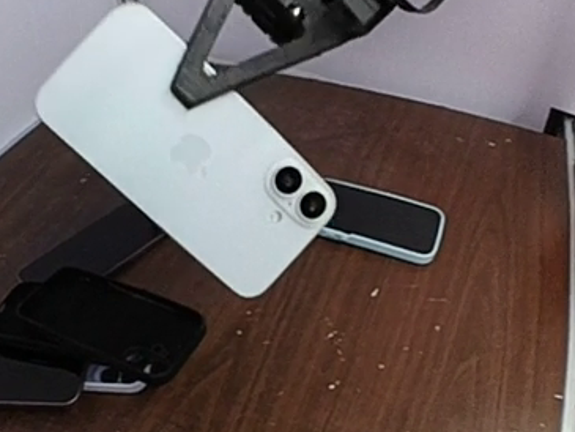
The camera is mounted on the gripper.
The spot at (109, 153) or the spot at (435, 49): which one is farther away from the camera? the spot at (435, 49)
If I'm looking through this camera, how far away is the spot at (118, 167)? 9.2 inches
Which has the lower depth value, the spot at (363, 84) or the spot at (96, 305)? the spot at (96, 305)
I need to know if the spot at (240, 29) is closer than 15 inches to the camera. nope
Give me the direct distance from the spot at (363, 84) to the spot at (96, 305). 22.4 inches
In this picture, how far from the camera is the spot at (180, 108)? 9.3 inches
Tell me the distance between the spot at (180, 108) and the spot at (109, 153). 1.5 inches
